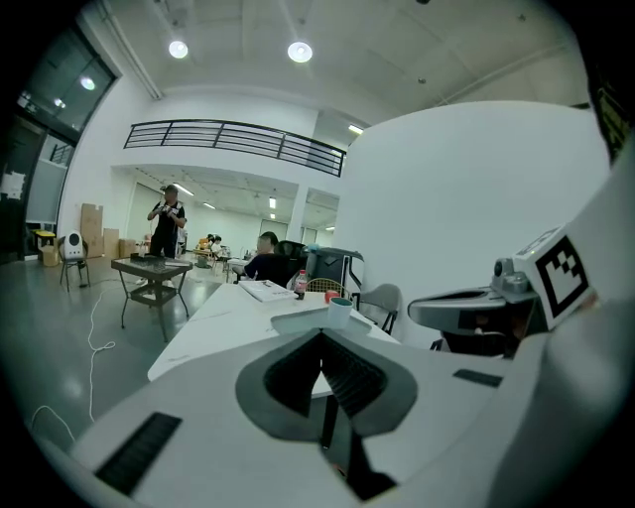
### How distant is the spot at pixel (237, 215) from the cup at (341, 310)?
[1] 37 ft
[2] 19 ft
2

### how about the spot at pixel (422, 232), is it farther than 8 ft from the camera
[1] Yes
[2] No
2

### is the spot at pixel (333, 282) nearer to camera compared to the cup at (341, 310)
[1] Yes
[2] No
2

